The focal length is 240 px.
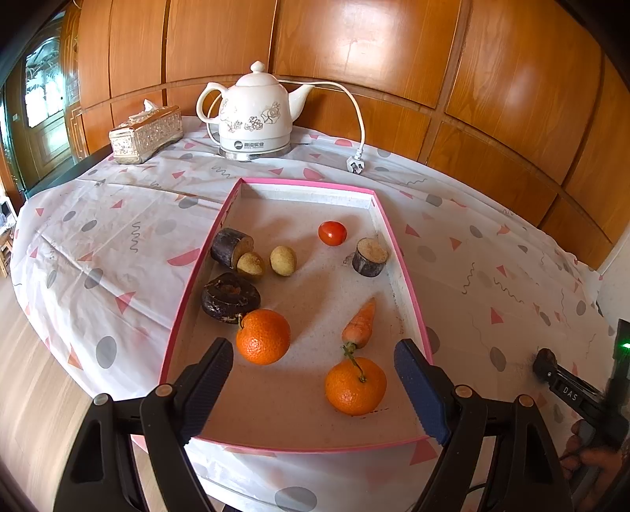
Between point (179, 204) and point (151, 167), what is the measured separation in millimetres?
203

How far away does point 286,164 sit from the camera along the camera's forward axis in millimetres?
389

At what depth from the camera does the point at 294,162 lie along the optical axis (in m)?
0.384

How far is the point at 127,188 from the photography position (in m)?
0.329

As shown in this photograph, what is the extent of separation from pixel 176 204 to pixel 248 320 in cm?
24.9

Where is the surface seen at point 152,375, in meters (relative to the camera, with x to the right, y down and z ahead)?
(-0.128, 0.080, 0.150)

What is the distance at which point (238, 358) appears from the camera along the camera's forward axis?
17.2 cm

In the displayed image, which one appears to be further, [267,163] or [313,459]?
[267,163]

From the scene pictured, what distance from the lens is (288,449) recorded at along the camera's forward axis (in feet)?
0.365

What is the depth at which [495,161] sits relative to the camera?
0.388 metres

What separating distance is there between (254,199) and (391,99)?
0.374m

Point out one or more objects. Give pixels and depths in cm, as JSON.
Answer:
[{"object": "white patterned cloth", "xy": [118, 244], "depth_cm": 23.6}, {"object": "white kettle", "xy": [256, 114], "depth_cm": 35.1}, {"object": "pink tray", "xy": [354, 293], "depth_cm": 22.9}, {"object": "tissue box", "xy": [146, 136], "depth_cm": 38.1}]

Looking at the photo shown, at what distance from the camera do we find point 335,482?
121mm

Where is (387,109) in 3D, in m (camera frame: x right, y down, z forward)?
(0.158, -0.353, 0.411)

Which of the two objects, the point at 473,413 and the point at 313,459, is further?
the point at 313,459

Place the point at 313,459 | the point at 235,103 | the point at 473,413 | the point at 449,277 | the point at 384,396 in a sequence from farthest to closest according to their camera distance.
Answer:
the point at 235,103 > the point at 449,277 > the point at 384,396 > the point at 313,459 > the point at 473,413

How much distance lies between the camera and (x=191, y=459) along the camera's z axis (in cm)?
12.4

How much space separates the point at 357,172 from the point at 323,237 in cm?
23.5
